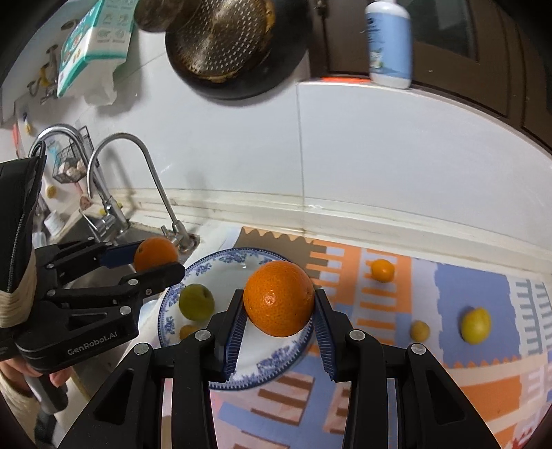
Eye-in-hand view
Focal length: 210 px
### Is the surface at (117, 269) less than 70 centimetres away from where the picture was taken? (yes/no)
yes

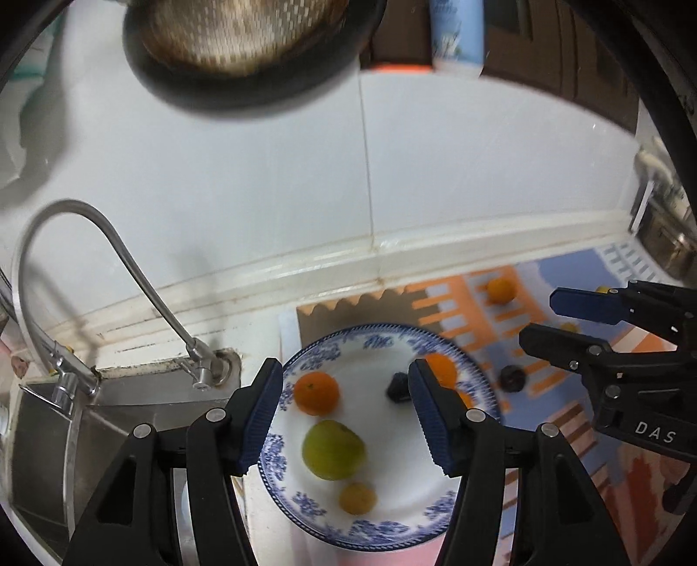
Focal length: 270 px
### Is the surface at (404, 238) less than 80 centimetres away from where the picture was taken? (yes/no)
yes

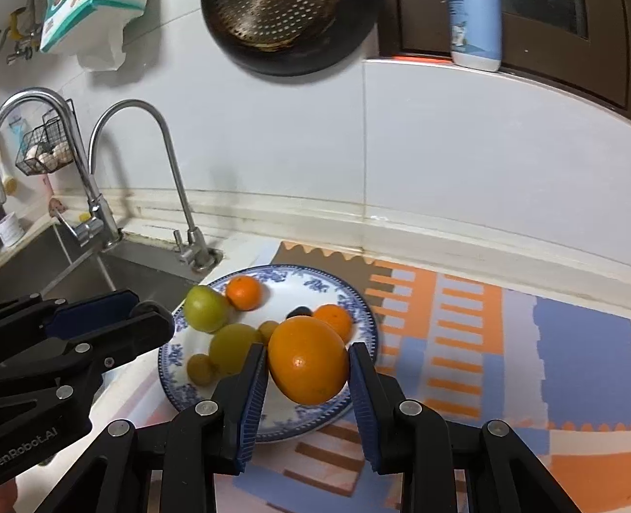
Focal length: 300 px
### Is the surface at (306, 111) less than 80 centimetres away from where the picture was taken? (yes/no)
yes

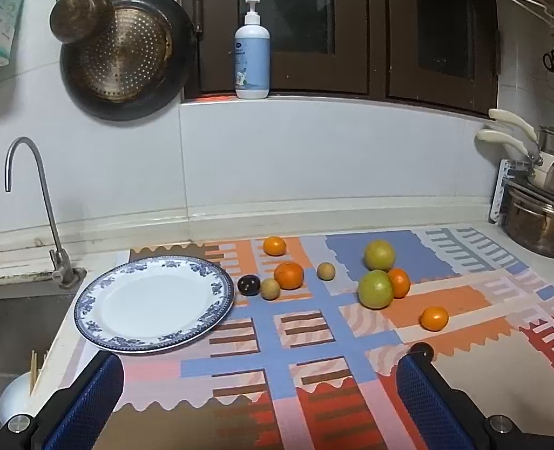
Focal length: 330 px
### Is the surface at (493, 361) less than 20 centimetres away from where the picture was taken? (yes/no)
no

